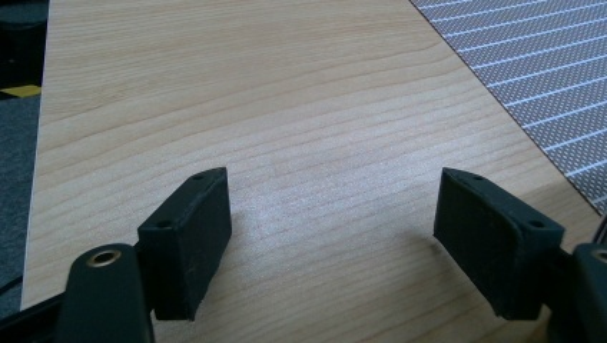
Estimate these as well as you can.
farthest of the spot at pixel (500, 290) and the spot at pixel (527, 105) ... the spot at pixel (527, 105)
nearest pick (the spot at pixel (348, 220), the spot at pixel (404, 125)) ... the spot at pixel (348, 220)
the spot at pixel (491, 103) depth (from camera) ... 14.2 cm
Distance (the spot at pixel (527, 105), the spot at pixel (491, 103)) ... 1.7 cm
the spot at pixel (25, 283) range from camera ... 9.4 cm
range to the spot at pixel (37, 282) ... 9.5 cm
